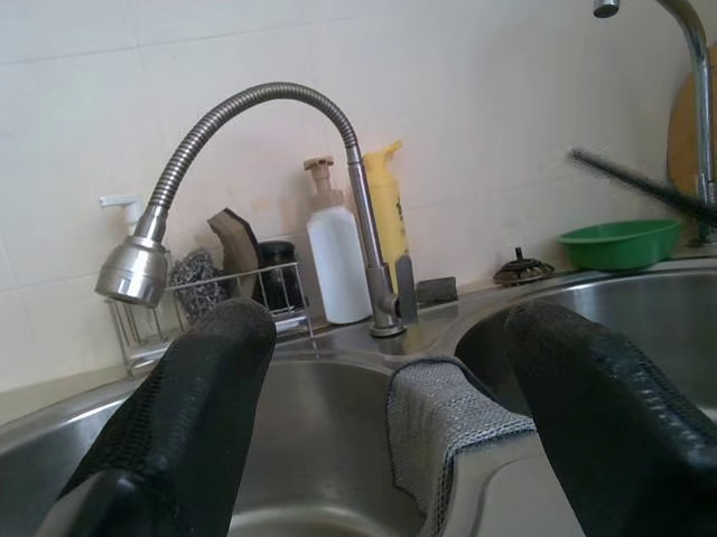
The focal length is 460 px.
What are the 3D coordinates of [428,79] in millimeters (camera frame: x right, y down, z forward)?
(80, -227, 551)

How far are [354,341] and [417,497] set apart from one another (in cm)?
16.3

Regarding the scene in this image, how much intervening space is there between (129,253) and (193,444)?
0.834 ft

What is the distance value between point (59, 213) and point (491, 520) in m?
0.499

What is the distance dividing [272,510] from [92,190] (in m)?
0.374

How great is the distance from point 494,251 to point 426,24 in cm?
29.2

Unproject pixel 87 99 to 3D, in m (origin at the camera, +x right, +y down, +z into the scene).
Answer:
(-0.290, -0.178, 0.480)

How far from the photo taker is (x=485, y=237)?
58.5 centimetres

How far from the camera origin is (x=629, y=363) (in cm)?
6.6

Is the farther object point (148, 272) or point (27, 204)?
point (27, 204)

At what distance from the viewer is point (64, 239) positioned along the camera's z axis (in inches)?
18.87

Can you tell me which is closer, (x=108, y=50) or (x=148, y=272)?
(x=148, y=272)

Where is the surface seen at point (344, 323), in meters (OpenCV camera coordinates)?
(-0.019, 0.063, 0.498)

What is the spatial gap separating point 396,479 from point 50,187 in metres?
0.448

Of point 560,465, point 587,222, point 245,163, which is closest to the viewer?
point 560,465

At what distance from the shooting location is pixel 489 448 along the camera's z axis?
233 millimetres

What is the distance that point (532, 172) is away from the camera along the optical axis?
590 mm

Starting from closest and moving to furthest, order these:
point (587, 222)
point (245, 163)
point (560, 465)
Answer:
point (560, 465), point (245, 163), point (587, 222)

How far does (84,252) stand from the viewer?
48.4 cm

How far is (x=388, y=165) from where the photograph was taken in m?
0.540

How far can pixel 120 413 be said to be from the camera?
62mm

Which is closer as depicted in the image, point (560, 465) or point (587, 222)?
point (560, 465)

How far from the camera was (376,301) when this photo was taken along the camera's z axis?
0.449 meters
